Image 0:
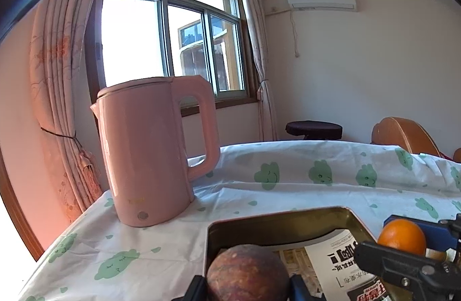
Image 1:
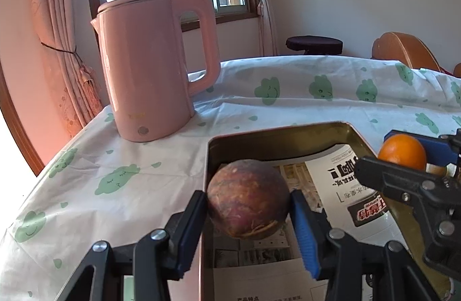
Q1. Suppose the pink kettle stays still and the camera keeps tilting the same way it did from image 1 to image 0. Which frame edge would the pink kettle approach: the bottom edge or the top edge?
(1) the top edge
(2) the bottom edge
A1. (2)

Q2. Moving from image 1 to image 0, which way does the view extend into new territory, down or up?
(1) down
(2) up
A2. (2)

